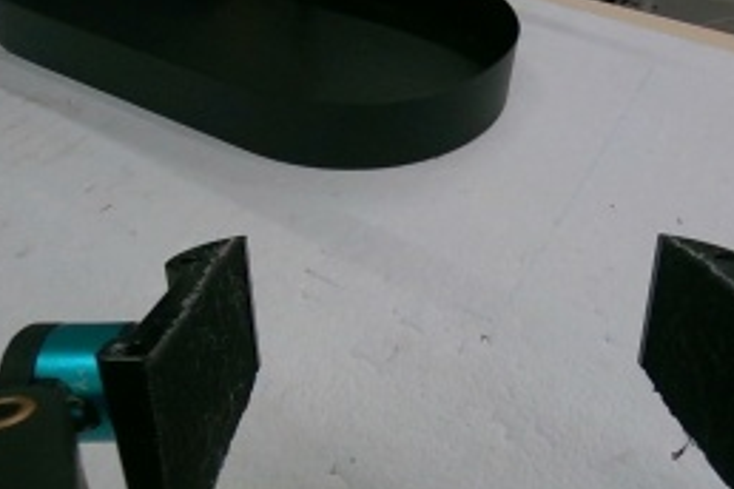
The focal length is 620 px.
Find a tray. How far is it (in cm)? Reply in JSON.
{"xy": [268, 58], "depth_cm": 31.2}
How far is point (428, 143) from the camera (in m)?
0.25
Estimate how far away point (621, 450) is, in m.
0.17
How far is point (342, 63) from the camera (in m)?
0.31
